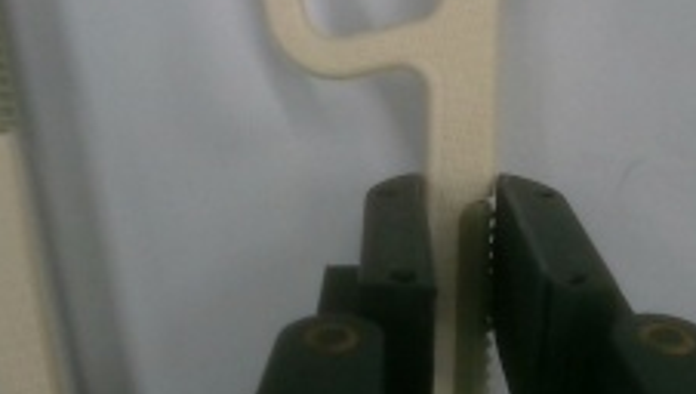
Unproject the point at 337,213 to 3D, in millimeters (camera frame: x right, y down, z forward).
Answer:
(-2, 3, 122)

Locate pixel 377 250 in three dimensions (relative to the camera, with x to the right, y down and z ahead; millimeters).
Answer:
(4, 6, 78)

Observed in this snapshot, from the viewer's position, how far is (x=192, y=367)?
125mm

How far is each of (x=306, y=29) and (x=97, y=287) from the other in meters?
0.060

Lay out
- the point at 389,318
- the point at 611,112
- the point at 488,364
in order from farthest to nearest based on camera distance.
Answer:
the point at 611,112 > the point at 488,364 > the point at 389,318

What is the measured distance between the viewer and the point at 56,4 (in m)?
0.122

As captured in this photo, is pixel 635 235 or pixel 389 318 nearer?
pixel 389 318

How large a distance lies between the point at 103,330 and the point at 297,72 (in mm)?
59

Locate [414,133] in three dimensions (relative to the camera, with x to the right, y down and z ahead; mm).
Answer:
(10, -10, 103)

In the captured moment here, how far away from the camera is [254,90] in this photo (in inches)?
4.80

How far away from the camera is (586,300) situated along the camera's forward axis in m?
0.068

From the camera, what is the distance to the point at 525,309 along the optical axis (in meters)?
0.077

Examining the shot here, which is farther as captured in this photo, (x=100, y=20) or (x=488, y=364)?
(x=100, y=20)

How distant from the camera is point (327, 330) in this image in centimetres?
6.8

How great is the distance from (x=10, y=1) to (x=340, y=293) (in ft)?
0.273

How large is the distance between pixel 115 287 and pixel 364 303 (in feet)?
0.226

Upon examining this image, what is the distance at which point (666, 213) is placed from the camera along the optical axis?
120 millimetres

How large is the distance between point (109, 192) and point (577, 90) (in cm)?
8.7

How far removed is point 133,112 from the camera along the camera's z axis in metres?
0.123

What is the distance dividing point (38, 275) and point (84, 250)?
2.0 cm

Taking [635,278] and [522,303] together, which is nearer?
[522,303]

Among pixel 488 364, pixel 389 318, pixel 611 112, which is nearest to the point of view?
pixel 389 318

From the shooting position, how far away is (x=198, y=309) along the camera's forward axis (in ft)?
0.409
